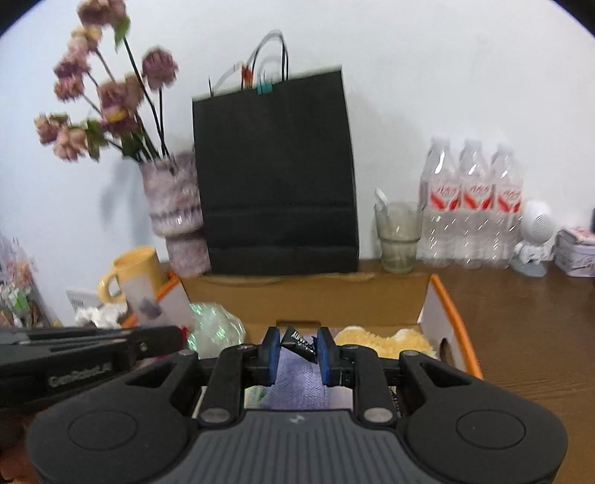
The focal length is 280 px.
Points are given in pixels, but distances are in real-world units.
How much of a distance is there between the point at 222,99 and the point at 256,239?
24.0 cm

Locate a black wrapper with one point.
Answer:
[300,343]

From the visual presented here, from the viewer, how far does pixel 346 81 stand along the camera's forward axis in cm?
40.0

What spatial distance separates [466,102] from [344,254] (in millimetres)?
357

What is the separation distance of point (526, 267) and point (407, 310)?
1.015 feet

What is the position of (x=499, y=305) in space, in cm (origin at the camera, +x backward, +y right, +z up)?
(-32.6, 29.5, -5.4)

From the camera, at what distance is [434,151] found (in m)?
0.392

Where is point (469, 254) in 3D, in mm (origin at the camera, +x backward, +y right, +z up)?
(-438, 313, 26)

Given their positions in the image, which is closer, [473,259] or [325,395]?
[325,395]

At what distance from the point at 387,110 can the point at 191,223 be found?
406 millimetres

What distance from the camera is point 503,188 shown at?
359 millimetres

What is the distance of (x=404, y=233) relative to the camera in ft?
1.455

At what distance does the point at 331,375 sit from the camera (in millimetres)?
92

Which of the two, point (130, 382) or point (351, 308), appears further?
point (351, 308)

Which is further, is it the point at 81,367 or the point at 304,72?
the point at 304,72

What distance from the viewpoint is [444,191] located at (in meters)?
0.390

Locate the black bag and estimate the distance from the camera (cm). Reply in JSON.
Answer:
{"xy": [275, 174], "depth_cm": 39.6}

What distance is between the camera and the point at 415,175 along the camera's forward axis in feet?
1.465

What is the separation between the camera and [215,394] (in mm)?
64
